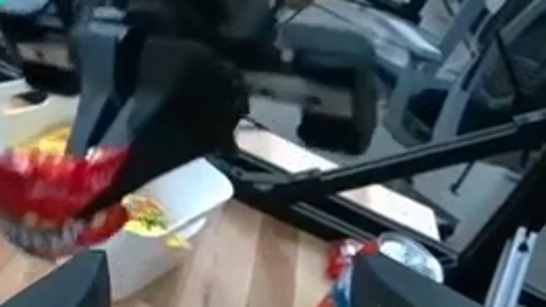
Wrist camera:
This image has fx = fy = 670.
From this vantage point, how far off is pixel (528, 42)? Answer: Around 83.3 inches.
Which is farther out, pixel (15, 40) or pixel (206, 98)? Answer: Pixel (15, 40).
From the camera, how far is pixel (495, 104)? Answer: Around 85.6 inches.
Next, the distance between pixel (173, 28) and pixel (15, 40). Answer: Around 3.5 inches.
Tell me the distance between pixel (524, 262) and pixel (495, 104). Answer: Around 61.4 inches.
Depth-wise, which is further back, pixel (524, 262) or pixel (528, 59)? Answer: Pixel (528, 59).
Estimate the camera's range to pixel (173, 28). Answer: Around 11.3 inches.
